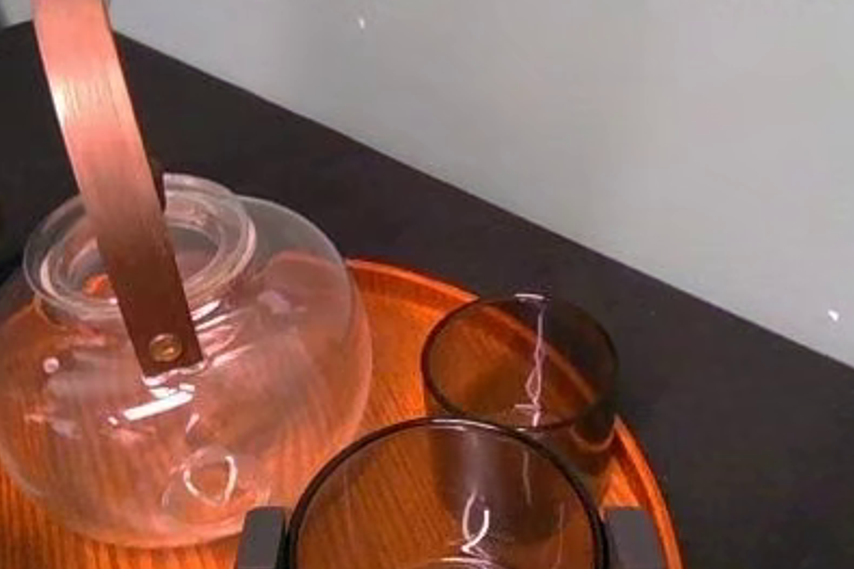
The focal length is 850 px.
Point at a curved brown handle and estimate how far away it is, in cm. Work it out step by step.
Location: (91, 96)
Edges: (79, 179), (146, 160)
Size in pixels = √((146 − 79)² + (179 − 160)²) = 70 px
Actual size ≈ 1.7 cm
Depth = focal length × actual size ÷ size in pixels = 850 × 1.7 ÷ 70 = 20.6 cm
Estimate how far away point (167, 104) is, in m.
0.619
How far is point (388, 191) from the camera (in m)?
0.497
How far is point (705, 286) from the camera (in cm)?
40.6
